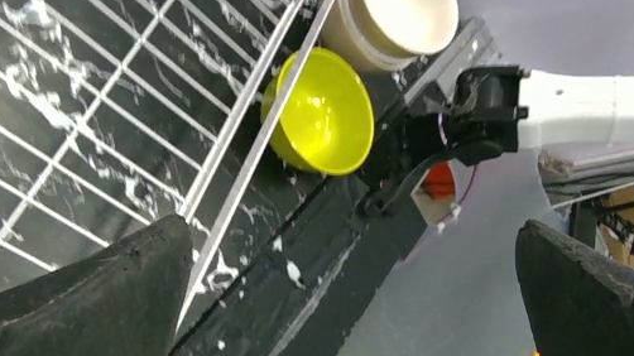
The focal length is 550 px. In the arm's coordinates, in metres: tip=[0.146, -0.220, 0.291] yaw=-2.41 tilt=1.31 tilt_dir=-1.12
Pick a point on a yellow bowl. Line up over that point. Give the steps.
Yellow bowl: at (323, 134)
Where the gripper would land: (25, 285)
Error right in the picture ≈ 0.226 m
Error up in the picture ≈ 0.156 m
Picture right, in the arm's axes = (cos(yaw), sin(yaw)) = (cos(-2.41), sin(-2.41)) = (-0.744, -0.668)
Picture up, in the arm's axes = (-sin(yaw), cos(yaw)) = (0.668, -0.744)
Move = error right × picture right + error up × picture up = 0.226 × (-0.744, -0.668) + 0.156 × (0.668, -0.744) = (-0.064, -0.267) m
Goal = tip + move = (0.146, -0.220) + (-0.064, -0.267) = (0.082, -0.487) m
Length of the move = √((-0.064)² + (-0.267)²) = 0.275 m
Lined up before moving (within 0.02 m)? 0.275 ≥ 0.02, so no
